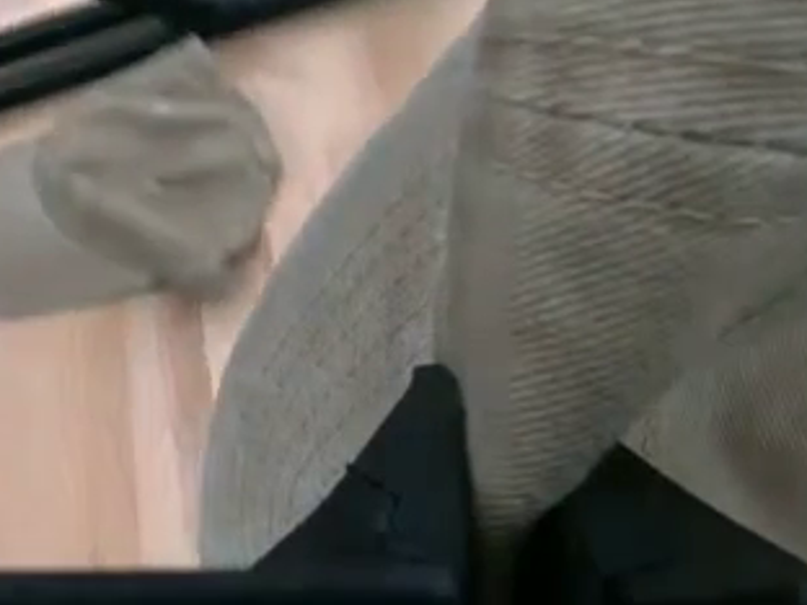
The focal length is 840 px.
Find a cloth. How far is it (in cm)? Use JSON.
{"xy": [774, 210], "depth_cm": 8.1}
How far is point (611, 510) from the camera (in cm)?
6.7
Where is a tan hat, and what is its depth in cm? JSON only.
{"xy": [107, 213], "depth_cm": 47.3}
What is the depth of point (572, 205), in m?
0.09
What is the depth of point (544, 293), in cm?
8.5
